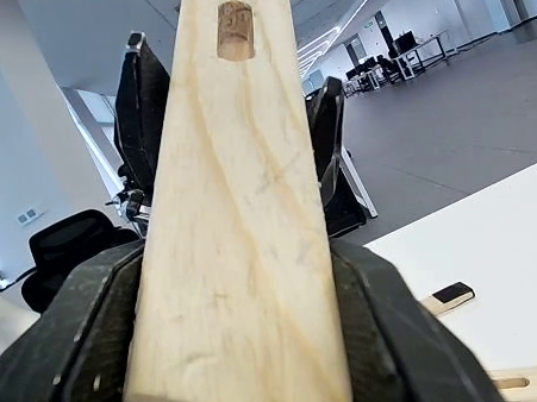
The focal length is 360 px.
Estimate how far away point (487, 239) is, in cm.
48.8
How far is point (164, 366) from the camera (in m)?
0.066
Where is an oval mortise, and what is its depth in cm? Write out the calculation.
Position in the image: (233, 30)
Opposite edges: (218, 30), (253, 30)
Size in the image = 253 - 218 = 35 px
Real size ≈ 1.0 cm
Distance from the camera = focal length * real size / size in the image = 360 * 1.0 / 35 = 10.3 cm
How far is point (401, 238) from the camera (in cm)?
61.7
